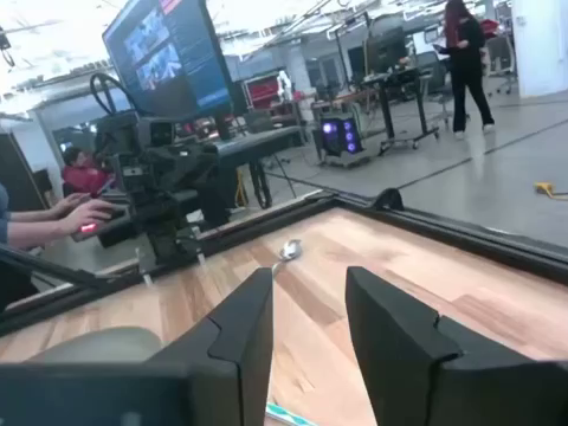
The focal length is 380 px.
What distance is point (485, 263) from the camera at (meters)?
0.466
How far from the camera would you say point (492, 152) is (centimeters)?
383.4
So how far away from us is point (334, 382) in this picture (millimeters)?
350
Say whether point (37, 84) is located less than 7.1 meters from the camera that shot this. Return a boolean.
true
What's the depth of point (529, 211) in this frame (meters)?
2.461
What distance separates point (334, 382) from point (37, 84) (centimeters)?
534.0
